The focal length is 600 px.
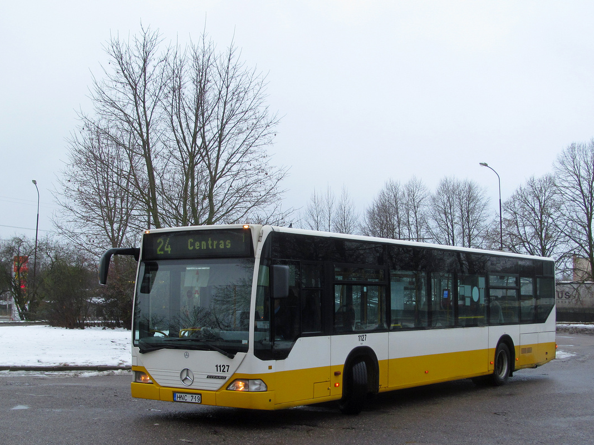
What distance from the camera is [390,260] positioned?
393 inches

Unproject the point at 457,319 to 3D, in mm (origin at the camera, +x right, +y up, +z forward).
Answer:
(3063, -1839, 11437)

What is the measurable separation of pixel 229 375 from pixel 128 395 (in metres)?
3.97

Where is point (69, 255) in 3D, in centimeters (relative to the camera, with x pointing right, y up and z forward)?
(-1124, -161, 2960)

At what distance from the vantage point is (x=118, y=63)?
18.4 m

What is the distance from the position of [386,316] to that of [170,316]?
3534mm

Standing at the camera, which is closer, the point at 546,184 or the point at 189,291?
the point at 189,291

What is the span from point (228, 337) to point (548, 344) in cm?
990

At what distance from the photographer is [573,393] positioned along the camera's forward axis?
1162 cm

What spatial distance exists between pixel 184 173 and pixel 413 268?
9586 mm

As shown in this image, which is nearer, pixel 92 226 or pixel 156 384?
pixel 156 384

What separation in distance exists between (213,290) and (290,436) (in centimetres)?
207

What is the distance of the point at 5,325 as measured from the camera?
3253 centimetres

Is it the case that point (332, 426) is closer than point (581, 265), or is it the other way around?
point (332, 426)

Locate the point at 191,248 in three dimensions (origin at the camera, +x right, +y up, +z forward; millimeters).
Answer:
(-1449, -363, 8223)

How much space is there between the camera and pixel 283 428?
8.02 meters

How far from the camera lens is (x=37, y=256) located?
43.4m

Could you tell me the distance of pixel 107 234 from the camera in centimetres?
2055

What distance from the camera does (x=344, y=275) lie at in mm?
8970

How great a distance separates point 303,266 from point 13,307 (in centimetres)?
4232

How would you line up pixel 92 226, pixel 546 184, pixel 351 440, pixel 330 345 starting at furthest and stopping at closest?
pixel 546 184 > pixel 92 226 > pixel 330 345 > pixel 351 440

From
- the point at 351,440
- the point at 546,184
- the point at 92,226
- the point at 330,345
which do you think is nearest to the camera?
the point at 351,440

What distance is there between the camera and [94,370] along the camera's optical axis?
14.9m
